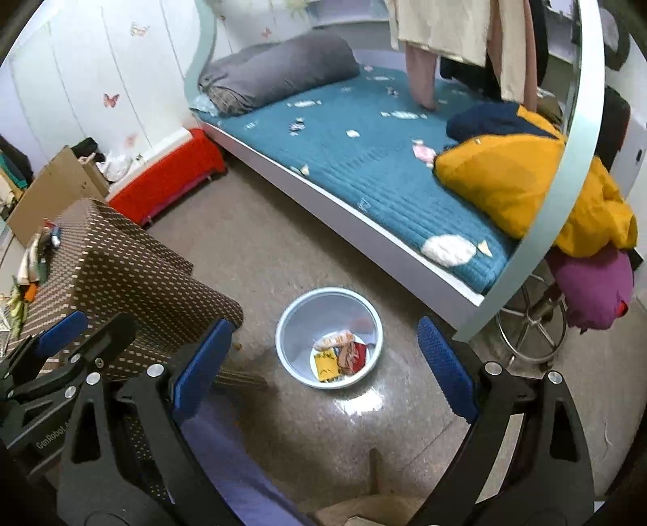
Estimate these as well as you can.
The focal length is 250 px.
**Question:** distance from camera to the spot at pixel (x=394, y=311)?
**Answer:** I'd estimate 813 mm.

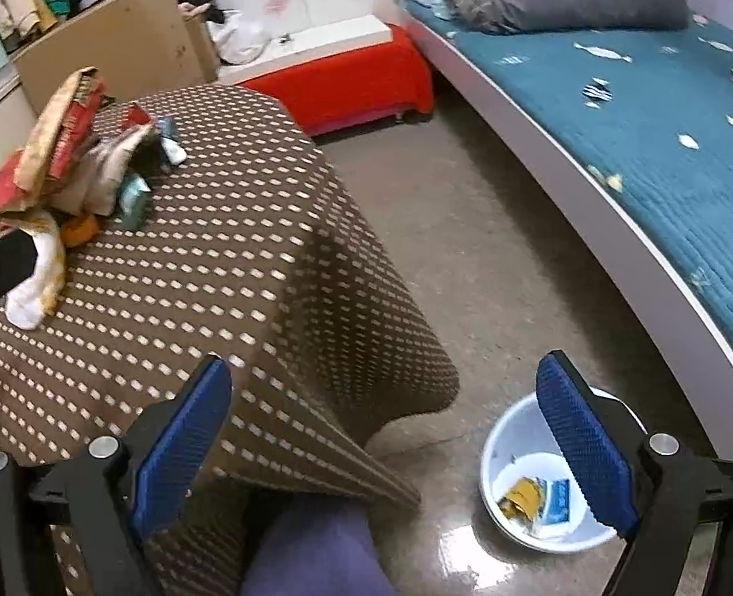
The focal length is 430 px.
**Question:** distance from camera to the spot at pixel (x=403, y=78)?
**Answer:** I'd estimate 1389 mm.

